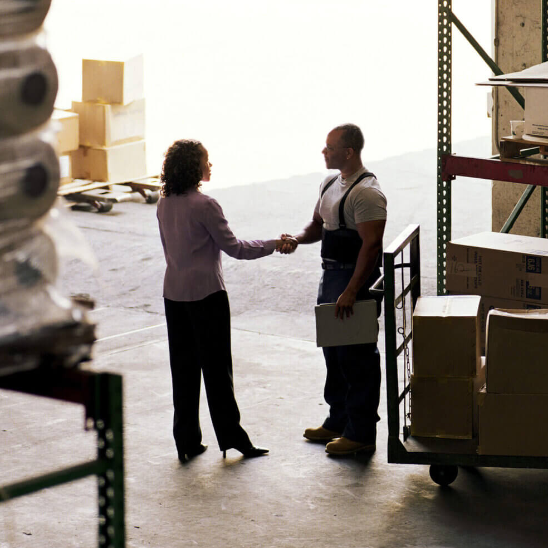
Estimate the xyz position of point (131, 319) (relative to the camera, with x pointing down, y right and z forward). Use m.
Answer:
(0.41, -1.28, 15.01)

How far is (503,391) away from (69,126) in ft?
43.1

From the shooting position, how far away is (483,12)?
5200 centimetres

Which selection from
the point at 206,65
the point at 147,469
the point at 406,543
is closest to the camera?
the point at 406,543

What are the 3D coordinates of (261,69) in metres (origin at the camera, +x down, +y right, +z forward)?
(-5.58, -0.34, 45.83)

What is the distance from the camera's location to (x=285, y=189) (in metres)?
25.1

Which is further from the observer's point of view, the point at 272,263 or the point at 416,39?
the point at 416,39

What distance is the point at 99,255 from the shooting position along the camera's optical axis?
60.9ft

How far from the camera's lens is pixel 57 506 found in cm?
874

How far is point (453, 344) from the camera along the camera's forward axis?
8.21 metres

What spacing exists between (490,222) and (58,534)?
13.8m

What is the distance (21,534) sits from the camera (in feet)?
26.8

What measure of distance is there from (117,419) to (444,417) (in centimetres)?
501

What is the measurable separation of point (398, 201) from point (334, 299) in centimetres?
1390

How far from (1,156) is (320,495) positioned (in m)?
5.85

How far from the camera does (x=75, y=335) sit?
3.40 m

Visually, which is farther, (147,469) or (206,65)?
(206,65)

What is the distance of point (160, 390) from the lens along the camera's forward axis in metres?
11.9

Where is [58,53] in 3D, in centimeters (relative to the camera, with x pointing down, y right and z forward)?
(-553, -542, 4223)

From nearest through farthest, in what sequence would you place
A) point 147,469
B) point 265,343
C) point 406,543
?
point 406,543, point 147,469, point 265,343

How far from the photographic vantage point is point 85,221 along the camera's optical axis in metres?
21.1

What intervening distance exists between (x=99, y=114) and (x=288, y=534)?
42.7 ft

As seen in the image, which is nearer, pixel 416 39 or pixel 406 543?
pixel 406 543
